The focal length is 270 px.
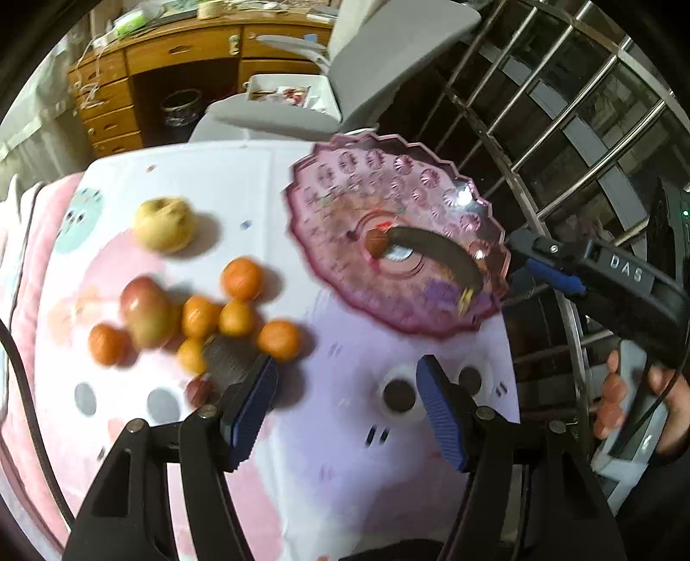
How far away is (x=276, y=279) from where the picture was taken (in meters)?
0.282

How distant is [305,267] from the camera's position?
295 mm

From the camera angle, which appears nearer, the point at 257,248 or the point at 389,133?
the point at 257,248

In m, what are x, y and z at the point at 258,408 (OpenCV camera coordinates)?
(-0.032, 0.044, 0.091)

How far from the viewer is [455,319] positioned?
0.796ft

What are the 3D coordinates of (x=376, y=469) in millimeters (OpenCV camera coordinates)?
(34, 186, 234)

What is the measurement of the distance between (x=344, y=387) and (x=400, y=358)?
0.072 m

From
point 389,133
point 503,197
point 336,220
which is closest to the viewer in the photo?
point 336,220

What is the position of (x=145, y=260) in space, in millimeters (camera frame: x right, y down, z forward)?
(-233, -38, 247)

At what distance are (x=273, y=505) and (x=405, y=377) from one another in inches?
7.91

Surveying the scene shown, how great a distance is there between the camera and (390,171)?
13.55 inches

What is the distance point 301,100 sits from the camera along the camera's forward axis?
66.6 centimetres

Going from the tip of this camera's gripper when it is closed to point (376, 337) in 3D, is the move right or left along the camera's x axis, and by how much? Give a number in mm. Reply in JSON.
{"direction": "right", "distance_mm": 36}

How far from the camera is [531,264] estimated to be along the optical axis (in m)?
0.185

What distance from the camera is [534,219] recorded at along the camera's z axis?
0.382 metres

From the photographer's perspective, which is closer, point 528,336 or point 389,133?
point 528,336

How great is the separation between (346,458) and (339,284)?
17.5cm

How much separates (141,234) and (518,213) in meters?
0.601

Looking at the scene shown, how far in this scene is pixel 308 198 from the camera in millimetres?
267

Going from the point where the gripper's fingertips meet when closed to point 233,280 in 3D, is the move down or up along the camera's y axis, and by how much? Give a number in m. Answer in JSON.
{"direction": "up", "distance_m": 0.046}

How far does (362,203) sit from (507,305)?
36.8 centimetres

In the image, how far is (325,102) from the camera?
66.8 centimetres

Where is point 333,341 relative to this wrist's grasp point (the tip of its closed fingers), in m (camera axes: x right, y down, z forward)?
(-0.011, 0.016, 0.143)

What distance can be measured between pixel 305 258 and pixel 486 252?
0.240 meters

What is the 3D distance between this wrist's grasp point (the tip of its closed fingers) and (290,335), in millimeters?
112

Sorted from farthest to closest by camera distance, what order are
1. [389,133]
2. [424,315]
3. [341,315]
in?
[389,133], [341,315], [424,315]

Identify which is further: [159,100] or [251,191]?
[159,100]
